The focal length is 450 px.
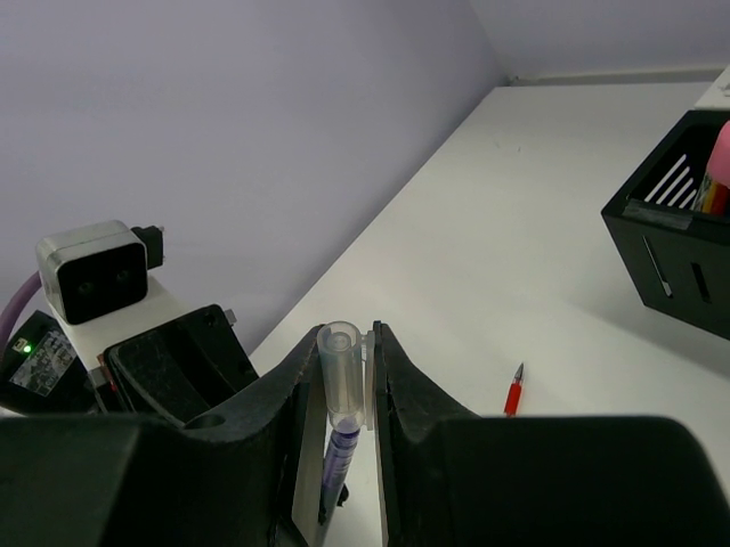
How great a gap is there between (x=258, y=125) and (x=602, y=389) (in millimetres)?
572

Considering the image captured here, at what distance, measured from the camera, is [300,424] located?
8.1 centimetres

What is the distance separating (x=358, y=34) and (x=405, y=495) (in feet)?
2.500

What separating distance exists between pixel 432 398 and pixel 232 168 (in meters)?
0.663

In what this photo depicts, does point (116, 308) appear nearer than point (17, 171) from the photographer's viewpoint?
Yes

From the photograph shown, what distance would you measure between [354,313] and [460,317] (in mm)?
183

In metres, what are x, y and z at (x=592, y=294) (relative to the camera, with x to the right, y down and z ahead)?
(0.222, 0.017, 0.441)

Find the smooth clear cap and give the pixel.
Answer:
(340,370)

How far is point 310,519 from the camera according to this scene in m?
0.093

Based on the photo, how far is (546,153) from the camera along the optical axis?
613 mm

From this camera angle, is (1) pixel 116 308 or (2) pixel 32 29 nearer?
(1) pixel 116 308

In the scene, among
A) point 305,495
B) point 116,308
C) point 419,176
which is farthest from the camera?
point 419,176

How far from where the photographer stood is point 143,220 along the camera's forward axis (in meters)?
0.652

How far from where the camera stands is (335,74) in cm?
70.5

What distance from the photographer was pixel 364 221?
0.814 m

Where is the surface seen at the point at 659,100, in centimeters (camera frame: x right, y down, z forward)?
(35.7, -21.5, 54.3)

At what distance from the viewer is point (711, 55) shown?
53.6 cm

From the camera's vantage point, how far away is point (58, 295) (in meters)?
0.200
